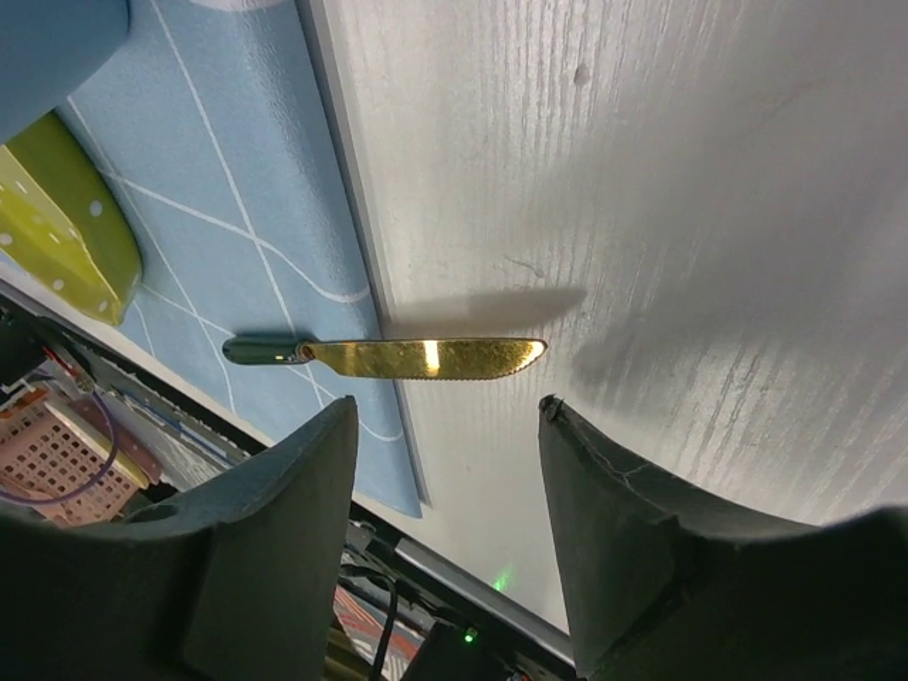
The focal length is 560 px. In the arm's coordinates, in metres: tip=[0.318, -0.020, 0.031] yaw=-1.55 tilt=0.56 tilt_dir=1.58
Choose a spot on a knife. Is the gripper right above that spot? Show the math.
Knife: at (446, 358)
Going straight down, the gripper lands at: (472, 371)
Gap right in the image ≈ -0.008 m
Gap up in the image ≈ 0.000 m
Image right, in the arm's axes = (cos(yaw), sin(yaw)) = (cos(-1.55), sin(-1.55)) = (0.021, -1.000)
Image up, in the arm's axes = (-sin(yaw), cos(yaw)) = (1.000, 0.021)
Move = gap right × image right + gap up × image up = -0.008 × (0.021, -1.000) + 0.000 × (1.000, 0.021) = (0.000, 0.008) m
Target = tip + move = (0.318, -0.020) + (0.000, 0.008) = (0.318, -0.012) m
Length of the move = √(0.000² + 0.008²) = 0.008 m
Lined up (within 0.02 m)? 0.008 < 0.02, so yes
